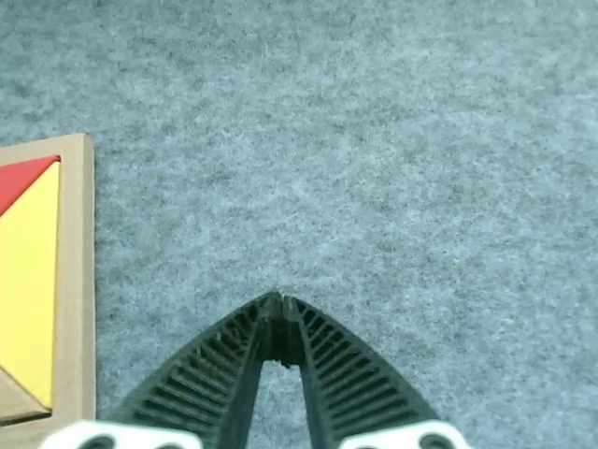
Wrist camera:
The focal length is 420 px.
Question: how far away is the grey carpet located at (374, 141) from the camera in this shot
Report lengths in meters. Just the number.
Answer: 0.178

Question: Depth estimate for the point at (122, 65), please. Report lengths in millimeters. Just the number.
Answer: 200

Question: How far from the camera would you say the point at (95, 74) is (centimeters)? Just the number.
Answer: 19.9

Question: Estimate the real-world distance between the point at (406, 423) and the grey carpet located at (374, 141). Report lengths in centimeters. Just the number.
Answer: 12.2

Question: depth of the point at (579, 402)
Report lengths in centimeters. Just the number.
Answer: 13.9

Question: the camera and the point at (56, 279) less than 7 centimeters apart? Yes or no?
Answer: No

